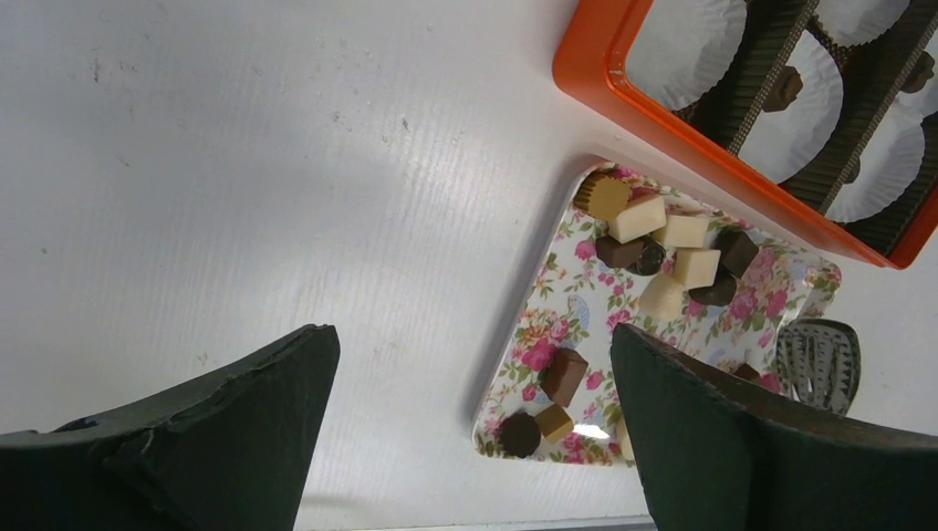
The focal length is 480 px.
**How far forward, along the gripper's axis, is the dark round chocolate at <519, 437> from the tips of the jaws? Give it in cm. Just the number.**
4.3

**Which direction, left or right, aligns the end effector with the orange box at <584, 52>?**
right

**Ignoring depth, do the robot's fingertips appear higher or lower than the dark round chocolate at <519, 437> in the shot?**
Higher.

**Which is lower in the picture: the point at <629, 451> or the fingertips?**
The point at <629, 451>.

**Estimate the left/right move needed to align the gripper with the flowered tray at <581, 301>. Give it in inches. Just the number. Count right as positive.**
2.9

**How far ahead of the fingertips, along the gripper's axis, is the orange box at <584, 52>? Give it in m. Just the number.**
0.158

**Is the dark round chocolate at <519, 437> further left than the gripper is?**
No.

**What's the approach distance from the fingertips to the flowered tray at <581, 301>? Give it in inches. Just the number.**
4.5

